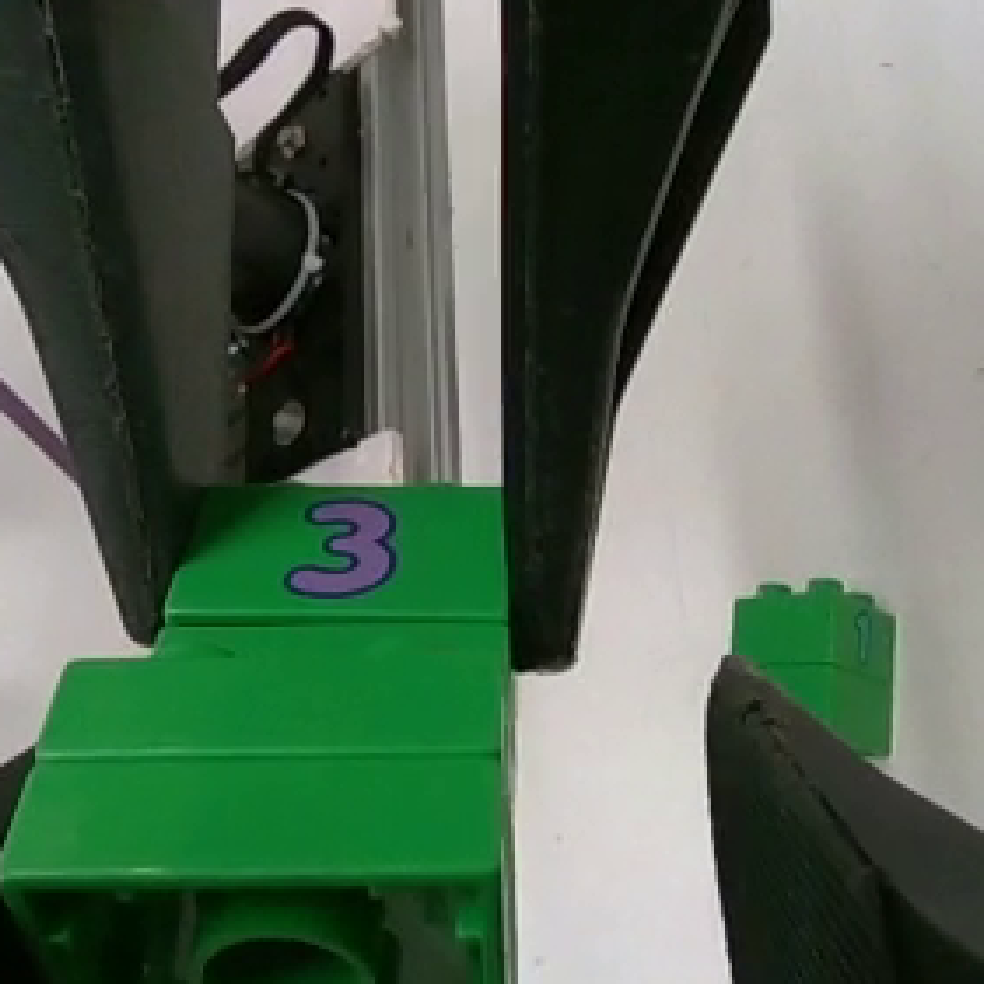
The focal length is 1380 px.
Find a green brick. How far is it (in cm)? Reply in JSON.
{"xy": [285, 551], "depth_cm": 13.2}
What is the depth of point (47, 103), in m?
0.105
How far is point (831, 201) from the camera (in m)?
0.426
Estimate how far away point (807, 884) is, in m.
0.098
